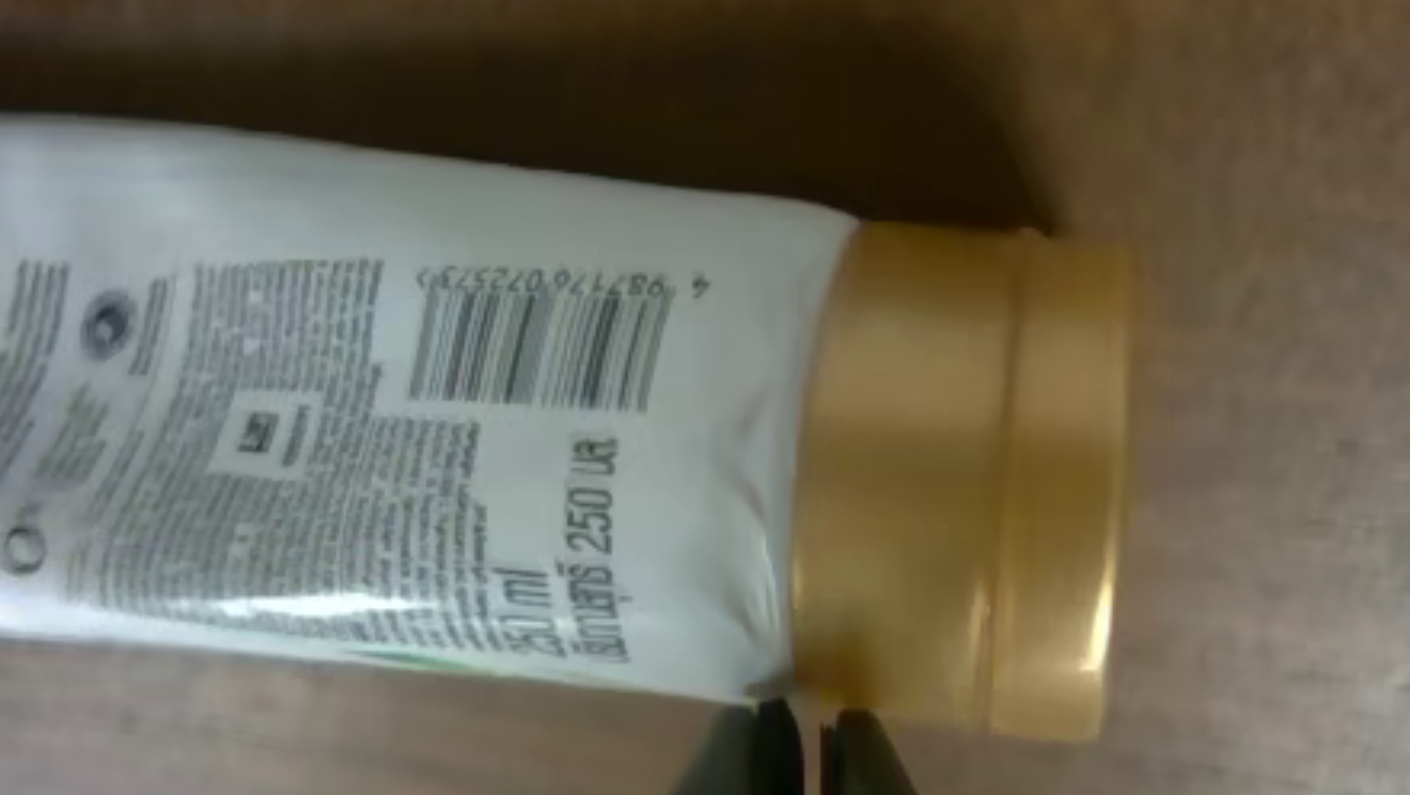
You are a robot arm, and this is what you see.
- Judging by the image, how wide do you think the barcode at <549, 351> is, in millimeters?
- 12 millimeters.
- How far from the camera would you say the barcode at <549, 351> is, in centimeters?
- 10.6 centimeters.
